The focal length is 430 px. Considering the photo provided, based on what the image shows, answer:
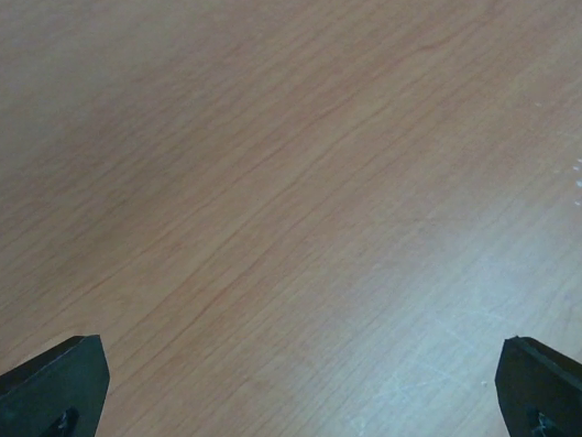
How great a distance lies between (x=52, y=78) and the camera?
0.21 metres

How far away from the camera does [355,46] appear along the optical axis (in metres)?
0.24

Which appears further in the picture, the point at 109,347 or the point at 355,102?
the point at 355,102

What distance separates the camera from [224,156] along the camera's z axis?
22.8 cm

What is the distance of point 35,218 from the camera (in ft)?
0.69

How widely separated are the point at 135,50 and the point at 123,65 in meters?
0.01

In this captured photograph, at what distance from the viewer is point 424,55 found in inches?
9.87

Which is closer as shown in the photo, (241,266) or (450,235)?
(241,266)

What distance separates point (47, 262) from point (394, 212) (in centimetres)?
18.1

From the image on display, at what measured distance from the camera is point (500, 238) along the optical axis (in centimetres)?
25.2

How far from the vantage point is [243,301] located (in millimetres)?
225

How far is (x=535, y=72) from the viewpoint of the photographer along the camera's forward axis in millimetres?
263

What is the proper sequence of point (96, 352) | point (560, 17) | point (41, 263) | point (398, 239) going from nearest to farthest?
1. point (96, 352)
2. point (41, 263)
3. point (398, 239)
4. point (560, 17)

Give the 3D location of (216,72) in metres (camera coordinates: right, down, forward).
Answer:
(-0.040, -0.079, 0.229)

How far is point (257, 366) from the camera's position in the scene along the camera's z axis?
0.23m

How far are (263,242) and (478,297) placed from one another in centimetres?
12.9

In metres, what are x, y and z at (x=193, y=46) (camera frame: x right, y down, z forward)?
(-0.052, -0.092, 0.228)

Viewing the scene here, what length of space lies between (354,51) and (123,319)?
0.626ft

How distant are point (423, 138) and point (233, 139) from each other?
10.9 cm

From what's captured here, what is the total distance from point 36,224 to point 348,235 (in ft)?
0.52

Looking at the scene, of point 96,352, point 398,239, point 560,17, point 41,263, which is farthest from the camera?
point 560,17

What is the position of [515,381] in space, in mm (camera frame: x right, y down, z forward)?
(45, 33, 85)

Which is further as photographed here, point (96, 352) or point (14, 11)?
point (14, 11)
